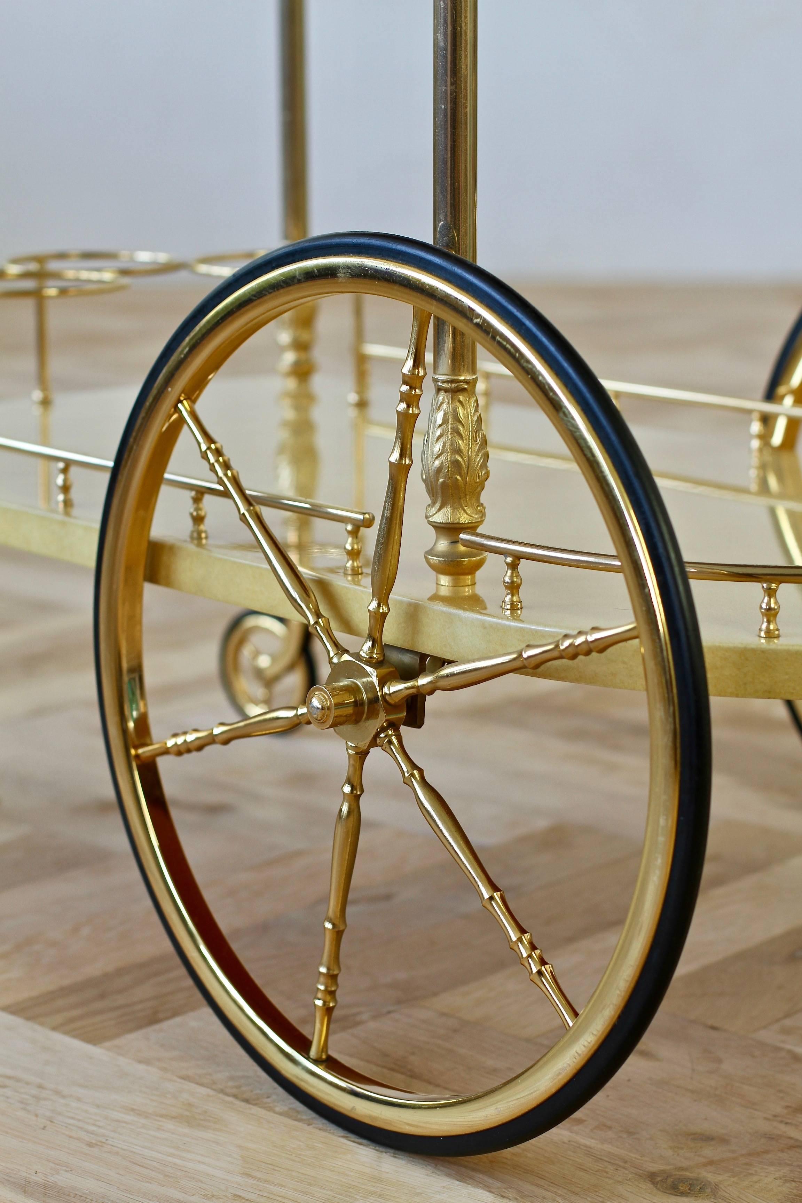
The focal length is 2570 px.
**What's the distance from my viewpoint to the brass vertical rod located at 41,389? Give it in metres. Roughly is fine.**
1.23 metres

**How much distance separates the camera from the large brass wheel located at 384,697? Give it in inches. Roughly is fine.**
33 inches

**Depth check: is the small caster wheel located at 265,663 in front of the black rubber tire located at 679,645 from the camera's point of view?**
no

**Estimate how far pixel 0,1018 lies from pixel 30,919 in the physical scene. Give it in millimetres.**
105 millimetres

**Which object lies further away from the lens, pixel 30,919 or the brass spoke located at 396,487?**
pixel 30,919

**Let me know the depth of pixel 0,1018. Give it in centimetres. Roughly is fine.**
99 centimetres

